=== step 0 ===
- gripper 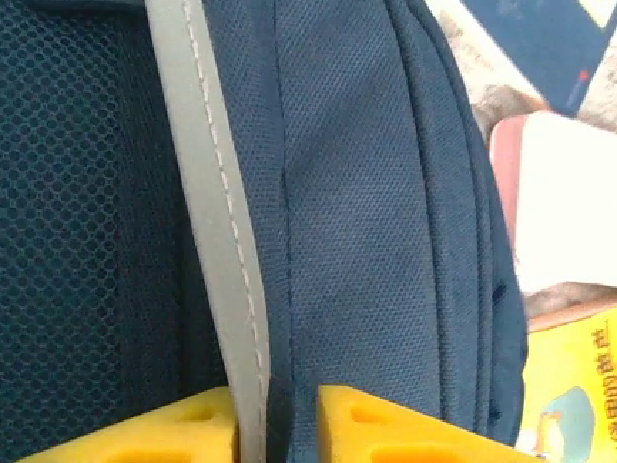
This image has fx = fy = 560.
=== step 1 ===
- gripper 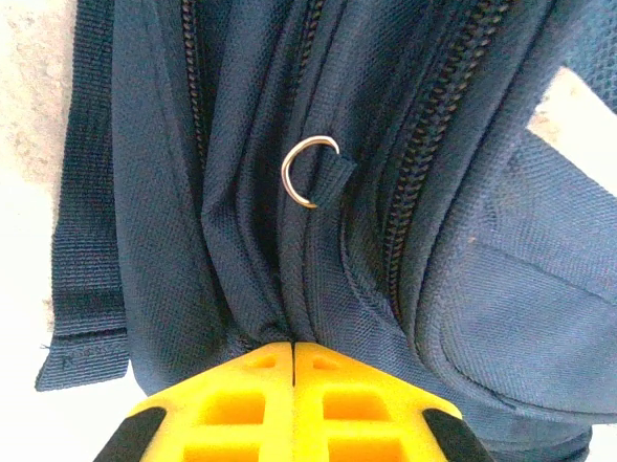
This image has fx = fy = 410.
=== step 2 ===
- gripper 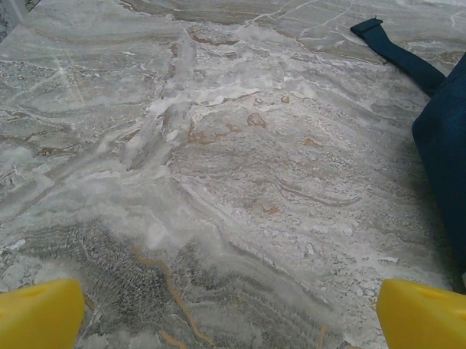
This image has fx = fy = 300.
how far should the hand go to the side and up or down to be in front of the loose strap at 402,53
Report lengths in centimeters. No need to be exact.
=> Before approaching the loose strap at 402,53, the arm must first move 16 cm right and 6 cm up.
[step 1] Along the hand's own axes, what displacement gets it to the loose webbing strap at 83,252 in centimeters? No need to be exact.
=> Seen from the gripper's frame, the fingertips reach the loose webbing strap at 83,252 by moving 5 cm left, 1 cm up and 2 cm forward.
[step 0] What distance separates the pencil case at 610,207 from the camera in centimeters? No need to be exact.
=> The depth of the pencil case at 610,207 is 33 cm.
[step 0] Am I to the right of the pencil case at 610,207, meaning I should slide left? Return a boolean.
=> False
